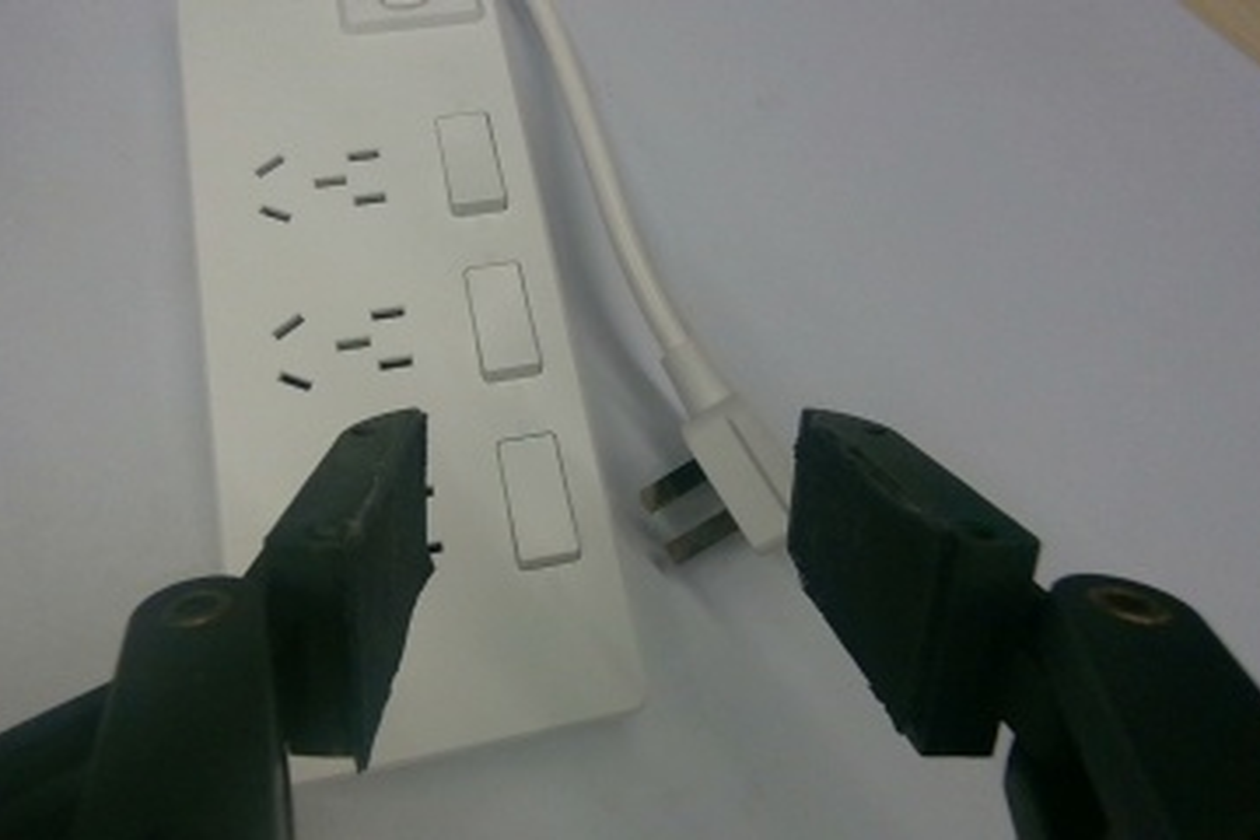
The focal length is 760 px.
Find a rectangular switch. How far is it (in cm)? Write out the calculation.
Position in the image: (495, 281)
Endpoints: (473, 327), (529, 317)
Apparent span = √((529 − 473)² + (327 − 317)²) = 57 px
Actual span ≈ 1.3 cm
Distance from the camera = focal length × actual span ÷ apparent span = 760 × 1.3 ÷ 57 = 17.3 cm
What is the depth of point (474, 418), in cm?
17.5
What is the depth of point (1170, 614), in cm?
6.4
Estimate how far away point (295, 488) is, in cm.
16.8
